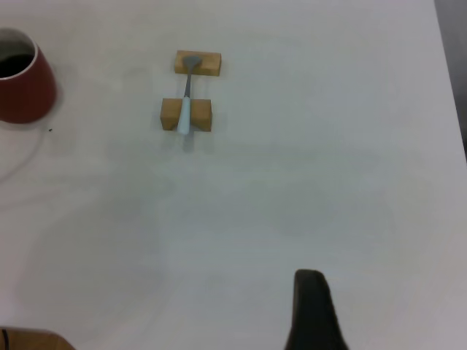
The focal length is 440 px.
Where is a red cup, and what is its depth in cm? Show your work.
Location: (28, 87)
Edge pixels: (28, 36), (28, 122)
Size in the image = 122 − 36 = 86 px
Physical size ≈ 10.0 cm
Distance from the camera = focal length × physical size ÷ size in the image = 440 × 10.0 ÷ 86 = 51.2 cm
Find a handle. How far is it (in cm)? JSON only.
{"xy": [184, 122], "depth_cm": 52.2}
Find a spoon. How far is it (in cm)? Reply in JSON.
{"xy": [190, 61], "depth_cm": 58.5}
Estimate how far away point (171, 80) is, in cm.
58.8
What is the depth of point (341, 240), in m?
0.486
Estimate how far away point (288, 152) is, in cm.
53.9
